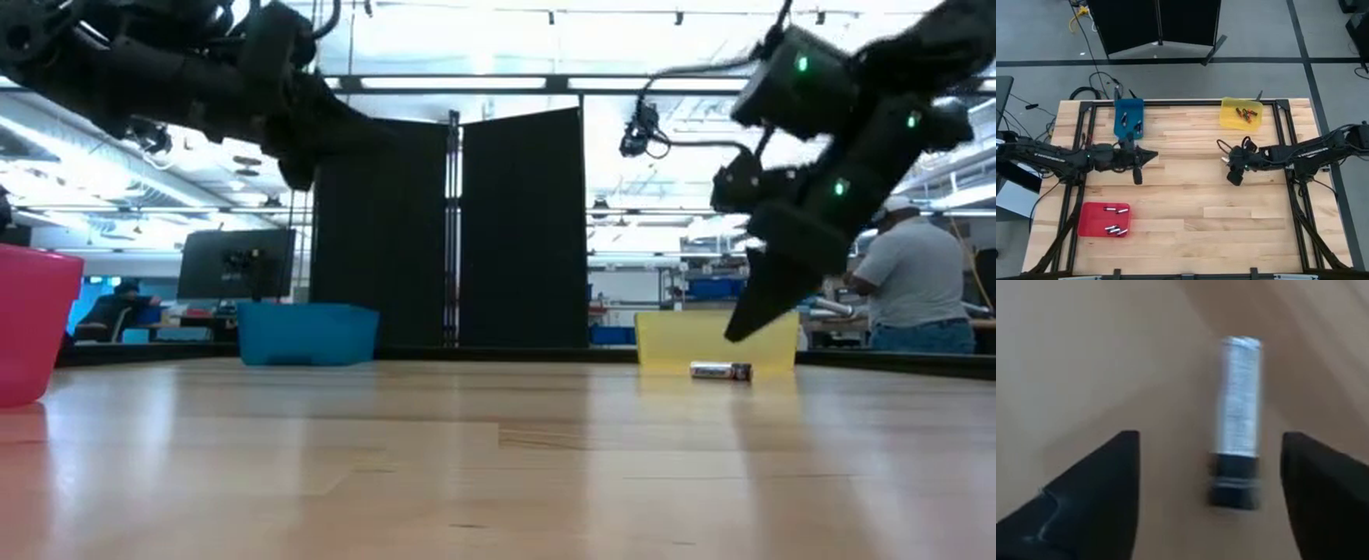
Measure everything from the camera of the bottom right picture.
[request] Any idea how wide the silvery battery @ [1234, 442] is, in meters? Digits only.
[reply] 0.013
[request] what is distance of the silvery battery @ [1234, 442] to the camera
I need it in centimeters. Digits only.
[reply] 13.8
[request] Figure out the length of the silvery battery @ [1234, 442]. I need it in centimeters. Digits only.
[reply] 5.1
